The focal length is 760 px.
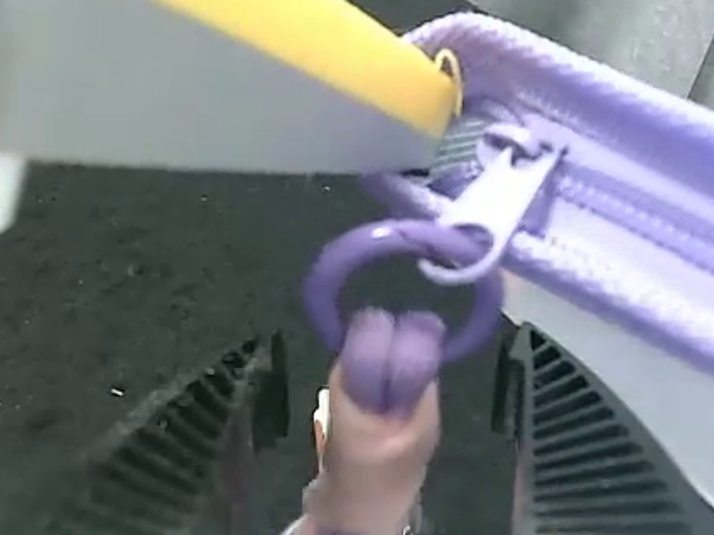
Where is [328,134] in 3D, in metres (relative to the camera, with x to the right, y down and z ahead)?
(-0.003, -0.015, 0.083)

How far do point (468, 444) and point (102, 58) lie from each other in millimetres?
239

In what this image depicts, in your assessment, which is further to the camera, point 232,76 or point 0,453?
point 0,453

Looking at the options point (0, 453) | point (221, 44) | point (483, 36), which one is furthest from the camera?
point (0, 453)

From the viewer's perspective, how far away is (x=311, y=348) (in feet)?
0.95

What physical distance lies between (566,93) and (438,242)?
0.090 ft

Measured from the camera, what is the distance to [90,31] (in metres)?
0.06

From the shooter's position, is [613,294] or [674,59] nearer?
[613,294]

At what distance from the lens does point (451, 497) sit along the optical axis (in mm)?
263

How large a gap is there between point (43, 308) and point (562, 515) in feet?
0.77

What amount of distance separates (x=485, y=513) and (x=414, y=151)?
19.2cm

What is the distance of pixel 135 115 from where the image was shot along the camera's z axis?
64 mm

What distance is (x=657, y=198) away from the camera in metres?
0.11

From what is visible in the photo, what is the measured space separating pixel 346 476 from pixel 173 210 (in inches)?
8.28

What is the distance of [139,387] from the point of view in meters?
0.26

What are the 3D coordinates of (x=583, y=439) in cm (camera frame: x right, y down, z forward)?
(2.7, 2.1, 9.4)

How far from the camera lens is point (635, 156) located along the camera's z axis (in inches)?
4.28

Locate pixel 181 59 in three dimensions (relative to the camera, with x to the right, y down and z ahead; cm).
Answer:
(-1.5, -1.8, 6.4)

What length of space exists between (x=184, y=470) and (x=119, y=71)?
0.05 metres

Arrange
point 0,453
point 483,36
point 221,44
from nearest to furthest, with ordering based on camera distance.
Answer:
point 221,44 → point 483,36 → point 0,453

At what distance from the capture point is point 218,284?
29.6 cm

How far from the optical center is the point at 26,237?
0.29m

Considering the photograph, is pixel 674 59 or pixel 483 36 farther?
pixel 674 59
